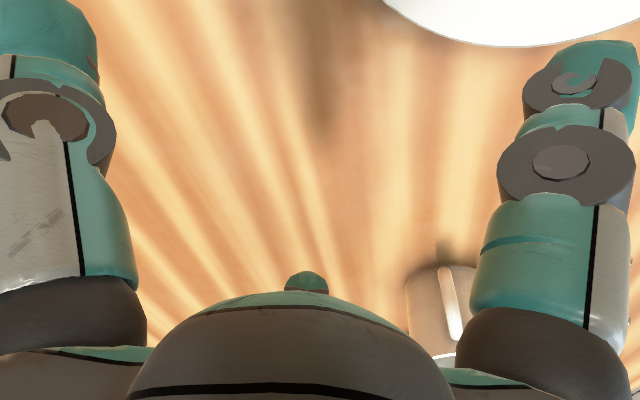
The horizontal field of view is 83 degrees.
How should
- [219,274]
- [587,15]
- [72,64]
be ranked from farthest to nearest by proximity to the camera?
[219,274]
[587,15]
[72,64]

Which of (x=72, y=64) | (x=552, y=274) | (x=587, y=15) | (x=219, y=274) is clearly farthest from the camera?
(x=219, y=274)

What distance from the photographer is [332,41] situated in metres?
0.195

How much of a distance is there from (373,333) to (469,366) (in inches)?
1.37

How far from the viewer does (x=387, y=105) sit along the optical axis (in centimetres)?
22.3

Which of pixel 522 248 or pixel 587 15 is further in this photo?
pixel 587 15

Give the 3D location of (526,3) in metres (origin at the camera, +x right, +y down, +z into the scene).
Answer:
(0.094, -0.089, 0.164)

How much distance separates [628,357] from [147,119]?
0.661 m

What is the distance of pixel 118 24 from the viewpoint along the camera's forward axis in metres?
0.193

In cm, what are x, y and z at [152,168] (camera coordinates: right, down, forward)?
(-12.6, -2.4, 27.2)

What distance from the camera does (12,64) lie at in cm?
7.1

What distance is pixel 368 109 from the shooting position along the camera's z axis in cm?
22.5

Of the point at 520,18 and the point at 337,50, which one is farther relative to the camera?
the point at 337,50

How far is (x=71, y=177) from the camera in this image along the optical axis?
63 millimetres

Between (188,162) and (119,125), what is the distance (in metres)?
0.050

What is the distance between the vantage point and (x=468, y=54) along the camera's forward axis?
0.645 ft

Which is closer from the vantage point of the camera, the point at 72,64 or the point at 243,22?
the point at 72,64

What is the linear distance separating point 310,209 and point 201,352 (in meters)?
0.268

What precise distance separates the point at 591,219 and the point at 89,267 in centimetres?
8.3

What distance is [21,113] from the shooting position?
0.064 meters

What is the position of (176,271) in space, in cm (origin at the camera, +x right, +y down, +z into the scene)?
(-15.3, 7.6, 38.4)

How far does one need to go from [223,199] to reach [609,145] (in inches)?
10.34

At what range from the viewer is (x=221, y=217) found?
0.312 meters
